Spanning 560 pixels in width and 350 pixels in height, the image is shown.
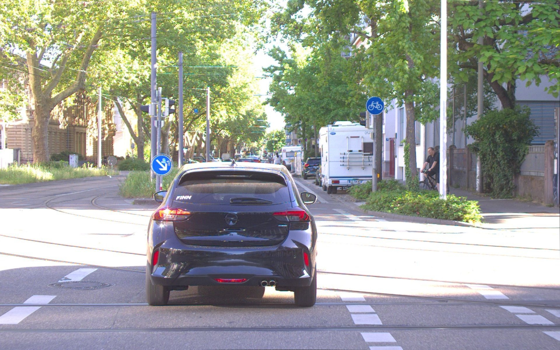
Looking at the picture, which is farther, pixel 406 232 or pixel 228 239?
pixel 406 232

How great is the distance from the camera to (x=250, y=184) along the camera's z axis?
30.8 feet

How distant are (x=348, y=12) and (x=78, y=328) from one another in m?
20.5

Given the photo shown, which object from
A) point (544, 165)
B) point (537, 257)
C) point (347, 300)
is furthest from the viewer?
point (544, 165)

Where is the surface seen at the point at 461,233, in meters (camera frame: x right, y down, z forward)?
(3.66, 1.23, 19.94)

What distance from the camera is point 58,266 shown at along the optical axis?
1363 centimetres

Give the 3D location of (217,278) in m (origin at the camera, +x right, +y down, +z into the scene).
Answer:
(-0.54, 0.95, 8.91)

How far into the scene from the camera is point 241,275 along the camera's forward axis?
8981mm

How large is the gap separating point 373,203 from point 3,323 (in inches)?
815

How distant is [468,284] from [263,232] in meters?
3.72

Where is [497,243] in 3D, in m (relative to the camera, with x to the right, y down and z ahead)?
(3.78, 1.24, 17.20)

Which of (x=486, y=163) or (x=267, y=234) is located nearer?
(x=267, y=234)

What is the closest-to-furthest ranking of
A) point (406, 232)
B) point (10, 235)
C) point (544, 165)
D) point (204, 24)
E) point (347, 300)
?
point (347, 300)
point (10, 235)
point (406, 232)
point (544, 165)
point (204, 24)

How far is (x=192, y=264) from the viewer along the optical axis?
910 centimetres

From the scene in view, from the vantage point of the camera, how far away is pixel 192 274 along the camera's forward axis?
9087mm

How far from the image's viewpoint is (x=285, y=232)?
9050 mm

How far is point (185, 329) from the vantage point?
8.89 m

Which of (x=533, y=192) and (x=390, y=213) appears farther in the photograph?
(x=533, y=192)

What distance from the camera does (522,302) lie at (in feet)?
34.8

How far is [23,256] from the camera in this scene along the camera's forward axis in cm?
1497

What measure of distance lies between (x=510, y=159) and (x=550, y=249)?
1693cm

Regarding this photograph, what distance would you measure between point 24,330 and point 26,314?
81cm

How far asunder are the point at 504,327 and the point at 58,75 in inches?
2524
